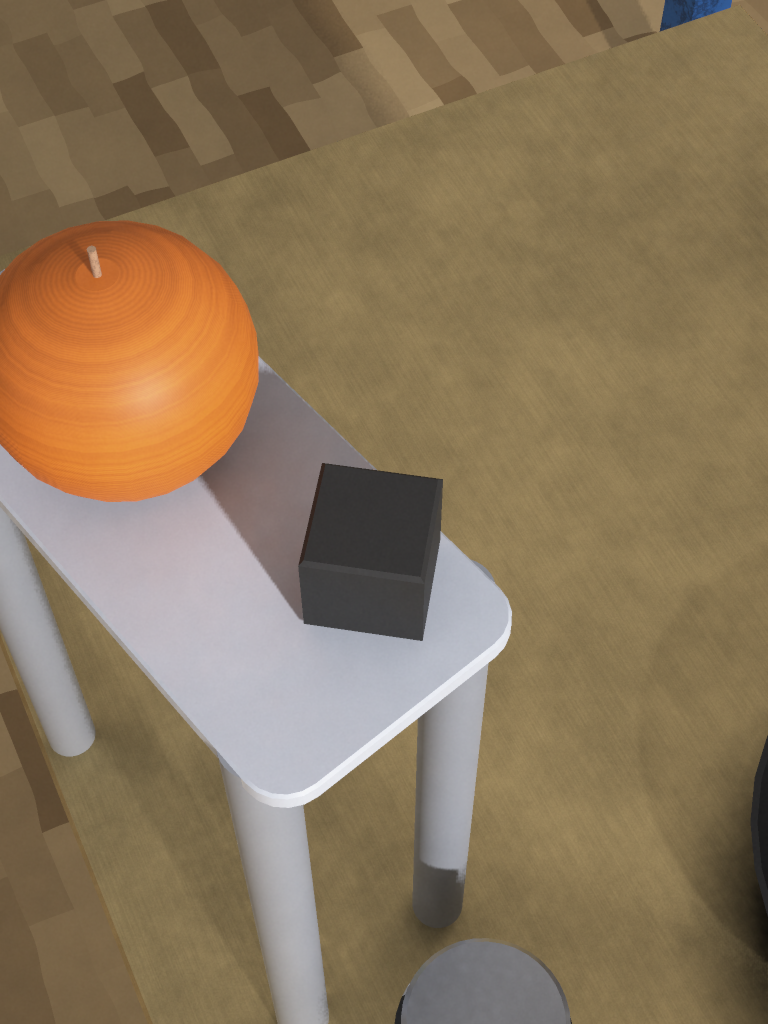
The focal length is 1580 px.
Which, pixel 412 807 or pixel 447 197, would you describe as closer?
pixel 412 807

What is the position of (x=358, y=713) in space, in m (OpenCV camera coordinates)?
(-0.007, 0.057, 0.447)

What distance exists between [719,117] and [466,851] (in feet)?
1.76

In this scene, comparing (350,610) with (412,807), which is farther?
(412,807)

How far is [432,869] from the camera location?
637 mm

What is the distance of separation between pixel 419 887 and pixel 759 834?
0.481ft

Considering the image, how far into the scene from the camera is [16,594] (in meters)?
0.62

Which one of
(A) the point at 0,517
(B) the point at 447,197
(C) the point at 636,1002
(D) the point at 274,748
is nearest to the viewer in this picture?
(D) the point at 274,748

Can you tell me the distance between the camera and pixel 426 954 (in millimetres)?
689

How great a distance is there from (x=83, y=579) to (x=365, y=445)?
379 mm

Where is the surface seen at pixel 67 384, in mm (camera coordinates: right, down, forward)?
(-86, -35, 429)

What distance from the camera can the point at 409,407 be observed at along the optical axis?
33.55 inches

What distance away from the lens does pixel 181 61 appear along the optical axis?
216.2 cm

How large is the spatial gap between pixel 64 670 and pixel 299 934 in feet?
0.61

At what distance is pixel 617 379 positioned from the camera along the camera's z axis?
86.2 centimetres

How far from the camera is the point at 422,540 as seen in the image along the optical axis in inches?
17.22

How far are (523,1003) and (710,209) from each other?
522 millimetres

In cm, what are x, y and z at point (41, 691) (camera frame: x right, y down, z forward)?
(-14.8, 7.8, 68.5)

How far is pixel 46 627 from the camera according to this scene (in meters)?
0.65

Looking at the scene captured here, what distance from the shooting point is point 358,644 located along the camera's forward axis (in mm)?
459

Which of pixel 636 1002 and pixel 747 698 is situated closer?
pixel 636 1002

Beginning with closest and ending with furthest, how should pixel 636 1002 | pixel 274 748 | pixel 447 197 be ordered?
pixel 274 748 < pixel 636 1002 < pixel 447 197

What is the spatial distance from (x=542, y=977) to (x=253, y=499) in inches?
8.79
